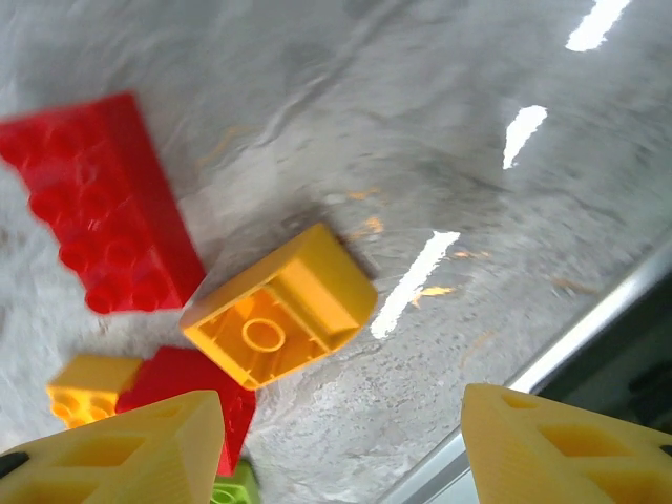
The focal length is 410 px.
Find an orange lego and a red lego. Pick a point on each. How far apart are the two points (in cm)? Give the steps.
Orange lego: pixel (290, 310), depth ~ 11.7 cm
Red lego: pixel (85, 160), depth ~ 10.6 cm
Gap in the image plane ~ 6.6 cm
Depth gap = 11.7 - 10.6 = 1.1 cm
Straight-line distance = sqrt(gap in the image plane**2 + depth gap**2) = sqrt(6.6**2 + 1.1**2) = 6.7 cm
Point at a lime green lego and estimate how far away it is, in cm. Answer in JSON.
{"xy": [236, 488], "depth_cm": 19.2}
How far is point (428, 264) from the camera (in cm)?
13.0
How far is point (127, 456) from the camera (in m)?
0.072
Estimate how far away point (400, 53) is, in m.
0.101
